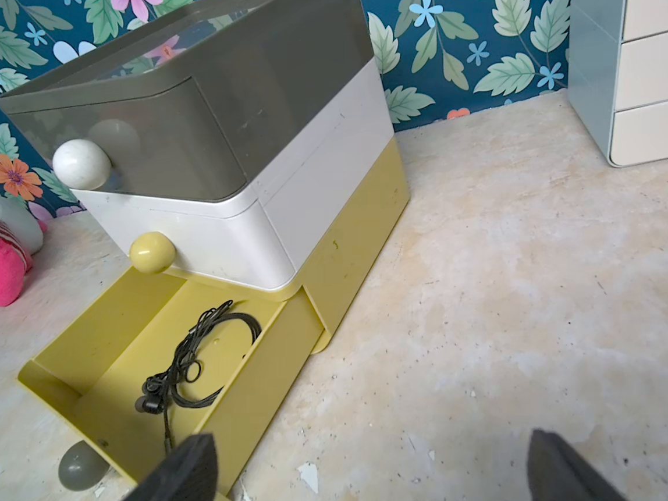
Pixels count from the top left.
Of the point at column 198, row 212 and the point at column 219, row 78, the one nearer the lens is the point at column 219, row 78.
The distance between the lens and the point at column 593, row 196 is 13.0 inches.
The camera's distance to the point at column 76, row 90 comes out to 8.8 inches.
The estimated depth of the point at column 233, row 308 from the camera is 14.9 inches.
Relative to the point at column 150, row 132, the point at column 325, row 141 is further back by 2.1 inches.
The point at column 76, row 90 and the point at column 325, row 141 are 5.8 inches apart.
The segment joining the point at column 219, row 78 and the point at column 198, row 212 has a length of 3.1 inches.
Measured point to point, the point at column 233, row 308 and the point at column 150, row 132 are 7.6 inches apart.
